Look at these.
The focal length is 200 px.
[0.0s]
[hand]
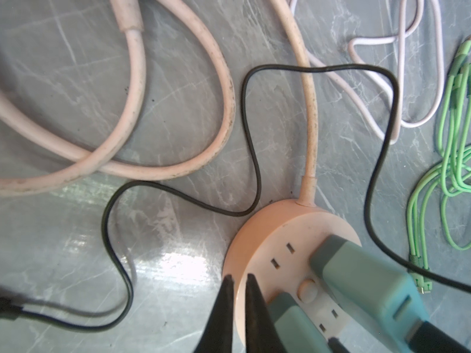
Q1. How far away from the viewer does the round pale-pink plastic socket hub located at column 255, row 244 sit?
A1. 11.7cm.

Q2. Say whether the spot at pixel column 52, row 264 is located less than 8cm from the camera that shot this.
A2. No.

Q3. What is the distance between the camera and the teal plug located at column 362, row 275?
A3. 9.4cm.

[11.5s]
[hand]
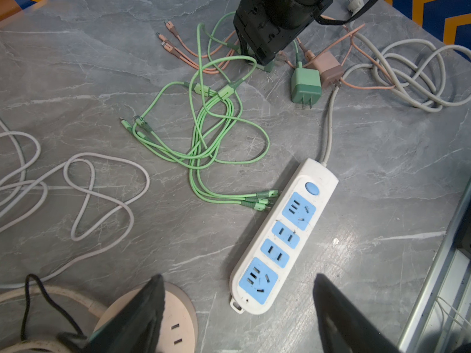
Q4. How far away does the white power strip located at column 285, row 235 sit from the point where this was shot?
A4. 23.8cm.

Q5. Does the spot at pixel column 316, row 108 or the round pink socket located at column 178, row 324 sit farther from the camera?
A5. The spot at pixel column 316, row 108.

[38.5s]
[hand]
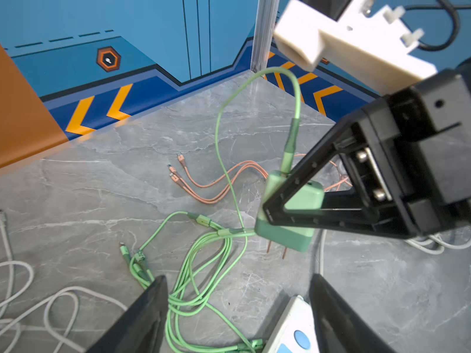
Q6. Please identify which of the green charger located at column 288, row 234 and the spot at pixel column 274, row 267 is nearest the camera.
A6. The green charger located at column 288, row 234.

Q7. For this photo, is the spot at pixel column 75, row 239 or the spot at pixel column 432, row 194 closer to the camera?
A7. The spot at pixel column 432, row 194.

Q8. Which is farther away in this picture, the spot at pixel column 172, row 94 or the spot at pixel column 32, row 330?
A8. The spot at pixel column 172, row 94.

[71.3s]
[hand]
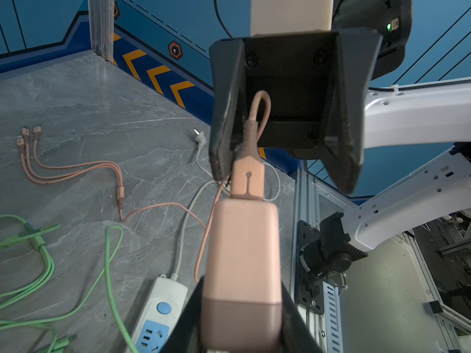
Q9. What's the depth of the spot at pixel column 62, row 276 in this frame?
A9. 28.2cm.

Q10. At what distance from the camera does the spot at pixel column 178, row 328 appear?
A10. 6.6cm.

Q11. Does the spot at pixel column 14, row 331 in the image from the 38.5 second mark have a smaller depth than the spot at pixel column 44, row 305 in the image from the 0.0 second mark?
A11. No.

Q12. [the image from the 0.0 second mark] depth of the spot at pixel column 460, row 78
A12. 17.9cm.

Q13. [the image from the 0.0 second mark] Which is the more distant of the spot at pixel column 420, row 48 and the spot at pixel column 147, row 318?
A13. The spot at pixel column 420, row 48.

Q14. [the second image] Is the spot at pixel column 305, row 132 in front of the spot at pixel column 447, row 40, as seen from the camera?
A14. Yes.

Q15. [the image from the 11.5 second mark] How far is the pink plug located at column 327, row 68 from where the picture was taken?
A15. 31.4cm.

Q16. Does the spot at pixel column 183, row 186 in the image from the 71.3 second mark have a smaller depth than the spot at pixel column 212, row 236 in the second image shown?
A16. No.

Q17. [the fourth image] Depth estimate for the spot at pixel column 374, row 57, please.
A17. 9.0cm.

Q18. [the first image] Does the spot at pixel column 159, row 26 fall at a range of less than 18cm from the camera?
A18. Yes.

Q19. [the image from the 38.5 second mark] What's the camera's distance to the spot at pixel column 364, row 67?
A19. 11.5cm.

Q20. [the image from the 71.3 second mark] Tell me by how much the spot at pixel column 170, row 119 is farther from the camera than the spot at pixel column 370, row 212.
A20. 21.8cm.

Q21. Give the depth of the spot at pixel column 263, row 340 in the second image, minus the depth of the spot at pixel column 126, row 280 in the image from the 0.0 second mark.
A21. 11.3cm.

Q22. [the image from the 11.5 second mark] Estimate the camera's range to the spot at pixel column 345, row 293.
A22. 25.3cm.

